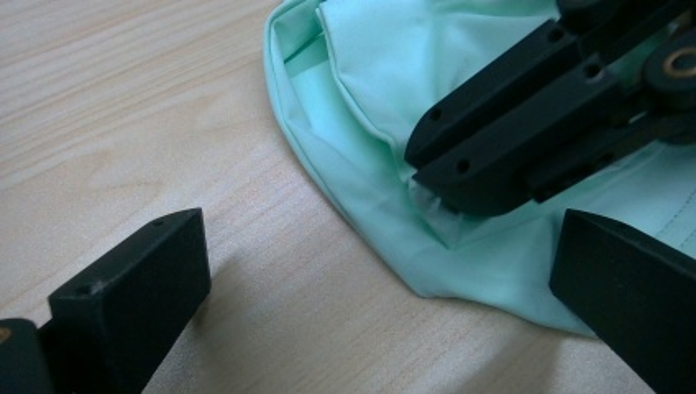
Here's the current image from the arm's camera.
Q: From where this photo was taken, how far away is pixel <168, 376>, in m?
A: 0.087 m
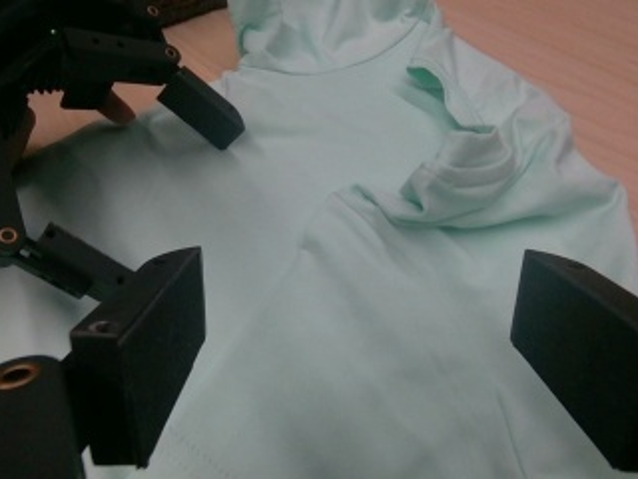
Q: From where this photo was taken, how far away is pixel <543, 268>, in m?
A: 0.090 m
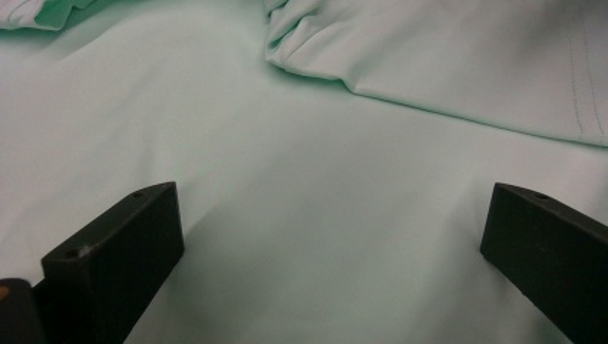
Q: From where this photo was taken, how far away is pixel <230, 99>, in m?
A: 0.123 m
